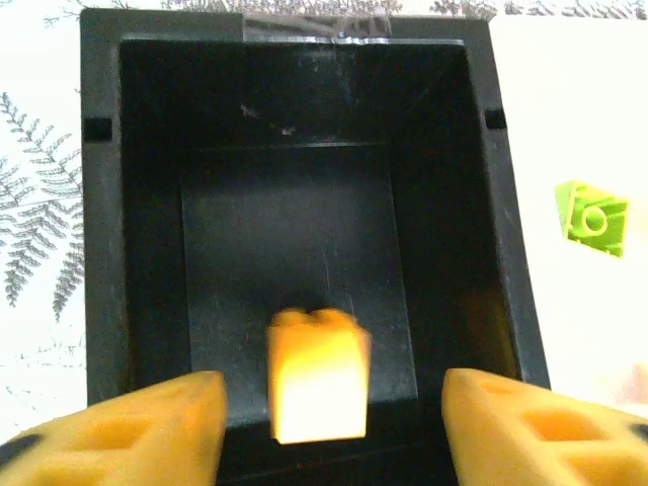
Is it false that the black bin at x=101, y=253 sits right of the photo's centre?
Yes
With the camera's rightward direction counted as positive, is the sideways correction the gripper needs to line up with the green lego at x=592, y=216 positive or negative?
Positive
